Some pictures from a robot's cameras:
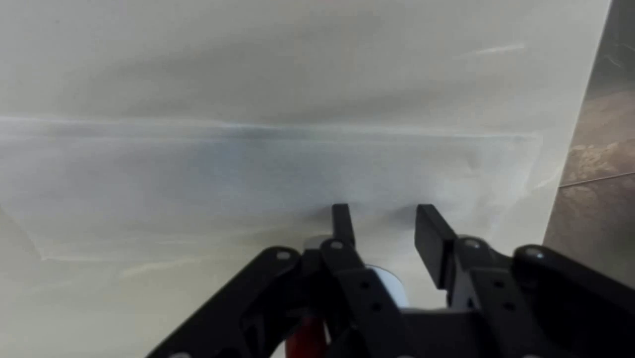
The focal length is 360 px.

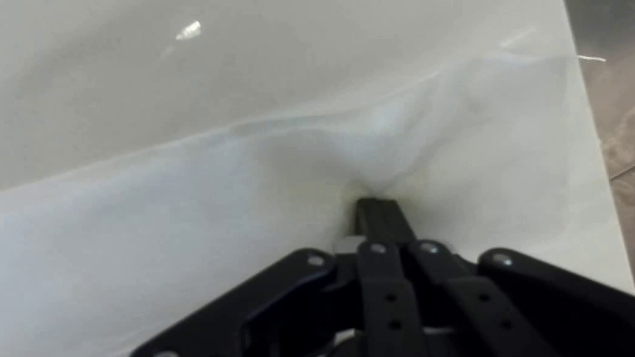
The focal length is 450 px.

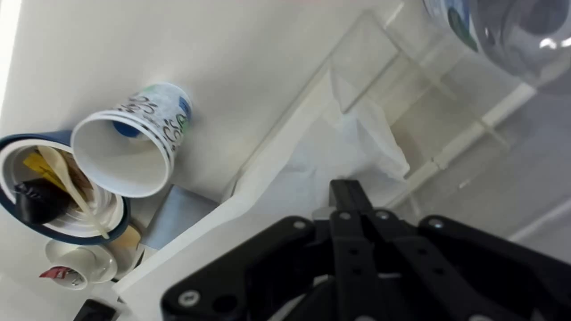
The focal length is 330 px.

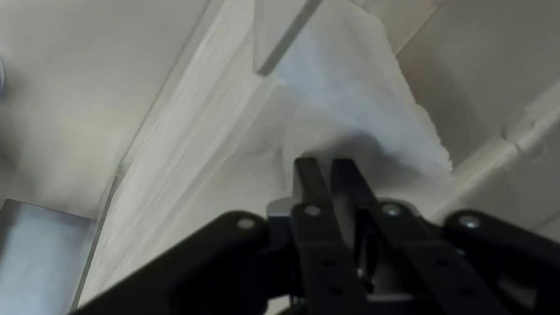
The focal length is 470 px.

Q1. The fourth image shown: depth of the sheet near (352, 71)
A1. 171 mm.

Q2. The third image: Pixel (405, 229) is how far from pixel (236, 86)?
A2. 301 mm.

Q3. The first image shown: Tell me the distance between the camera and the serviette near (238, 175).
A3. 161 mm.

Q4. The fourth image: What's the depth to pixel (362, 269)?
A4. 139 mm.

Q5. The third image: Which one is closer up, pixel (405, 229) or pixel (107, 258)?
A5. Pixel (405, 229).

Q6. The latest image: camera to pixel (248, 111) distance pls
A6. 143 mm.

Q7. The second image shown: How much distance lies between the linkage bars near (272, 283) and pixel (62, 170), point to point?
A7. 85 mm.

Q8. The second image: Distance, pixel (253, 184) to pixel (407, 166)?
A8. 56 mm.

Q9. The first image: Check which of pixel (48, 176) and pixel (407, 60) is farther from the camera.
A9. Pixel (48, 176).

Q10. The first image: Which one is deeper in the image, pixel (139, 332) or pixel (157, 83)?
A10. Pixel (139, 332).

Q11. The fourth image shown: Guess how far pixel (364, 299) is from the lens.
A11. 91 mm.

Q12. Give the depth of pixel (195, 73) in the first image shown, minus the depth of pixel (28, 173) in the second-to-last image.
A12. -285 mm.

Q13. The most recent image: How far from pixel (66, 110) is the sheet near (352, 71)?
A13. 211 mm.

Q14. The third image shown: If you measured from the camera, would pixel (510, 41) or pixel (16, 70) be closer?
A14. Pixel (510, 41).

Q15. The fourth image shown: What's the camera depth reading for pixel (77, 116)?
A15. 304 mm.

